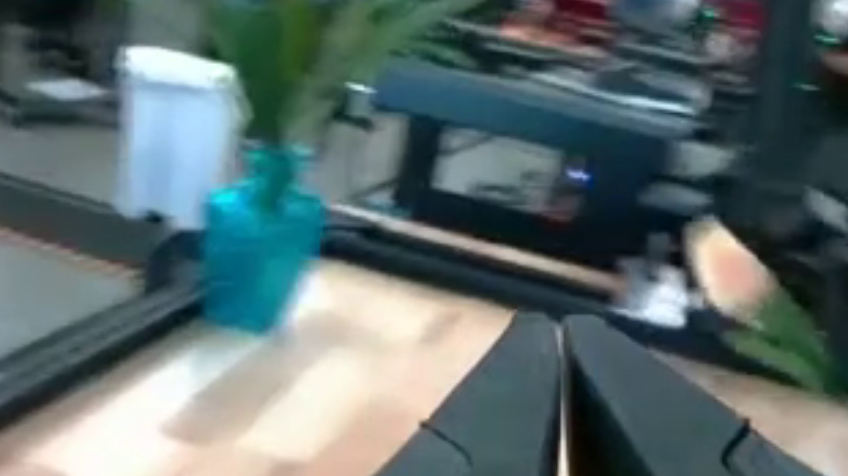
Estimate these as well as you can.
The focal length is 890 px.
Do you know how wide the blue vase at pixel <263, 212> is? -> 0.077 meters
